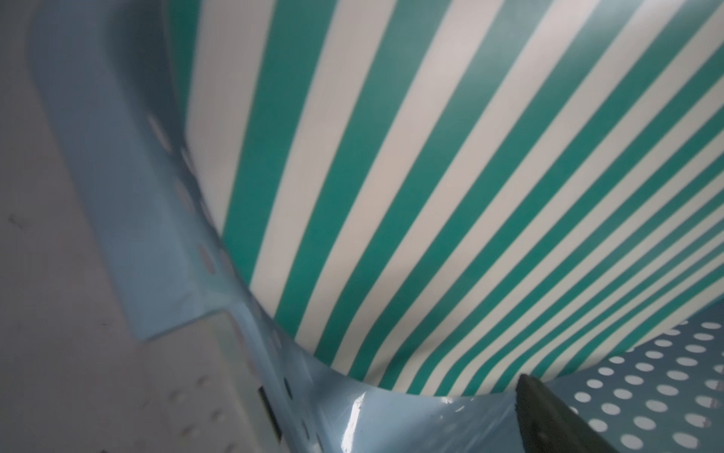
Input: Note to self: check how much farther the spot at pixel x=629, y=267 is from the camera than the spot at pixel x=559, y=193. Measure in centimetres. Reply in plain English.
Output: The depth gap between the spot at pixel x=559, y=193 and the farther spot at pixel x=629, y=267 is 2.3 centimeters.
Input: From where this photo was taken, how far away is the spot at pixel x=316, y=201 in centimetres? Reply in plain English.
Output: The spot at pixel x=316, y=201 lies at roughly 6.3 centimeters from the camera.
Input: How much farther into the scene does the spot at pixel x=562, y=308 lie than the spot at pixel x=634, y=94 in centimetres? Reply in plain English.
Output: Behind the spot at pixel x=634, y=94, at a greater camera distance, sits the spot at pixel x=562, y=308, by 4.4 centimeters.
